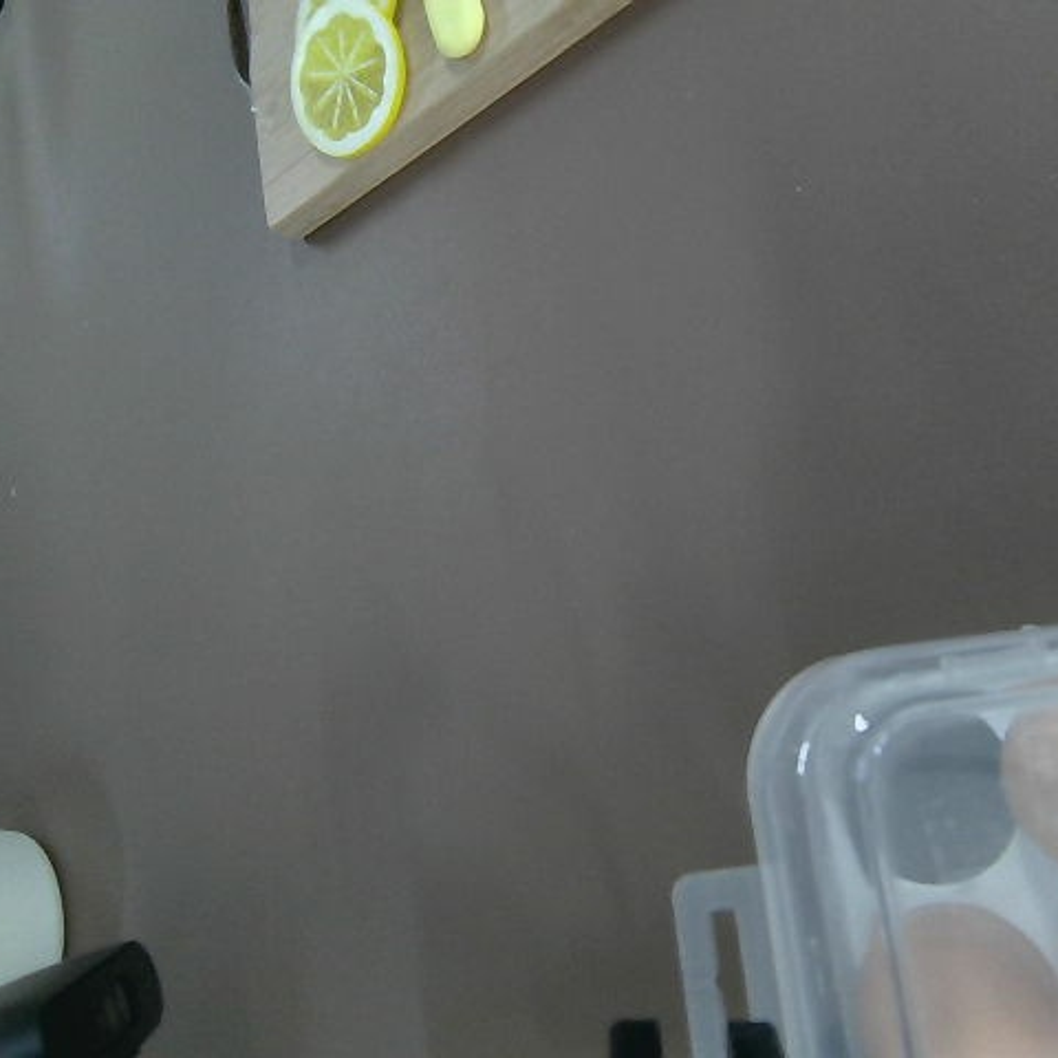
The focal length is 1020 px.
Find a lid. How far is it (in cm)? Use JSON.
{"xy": [1032, 849], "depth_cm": 21.5}
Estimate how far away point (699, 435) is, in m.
0.313
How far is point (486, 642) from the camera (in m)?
0.359
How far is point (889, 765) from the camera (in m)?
0.251
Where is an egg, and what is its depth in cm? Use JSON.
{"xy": [979, 992], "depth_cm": 21.4}
